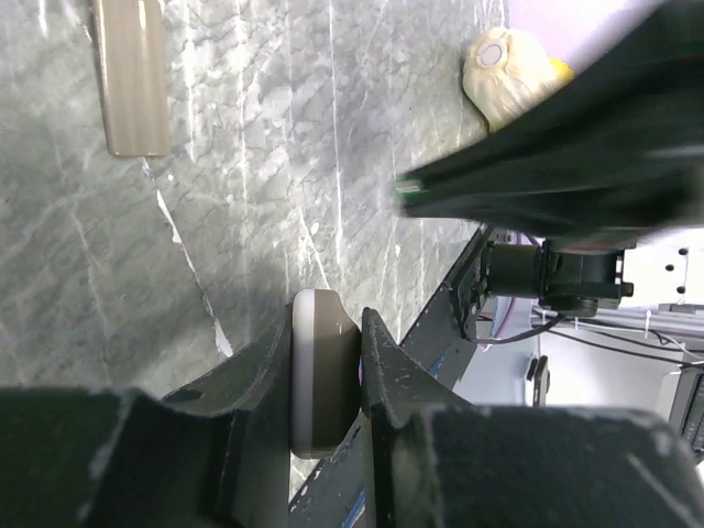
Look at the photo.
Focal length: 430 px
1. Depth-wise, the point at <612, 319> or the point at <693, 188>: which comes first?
the point at <693, 188>
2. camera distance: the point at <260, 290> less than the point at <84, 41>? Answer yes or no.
no
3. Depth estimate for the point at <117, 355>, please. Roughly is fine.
16 cm
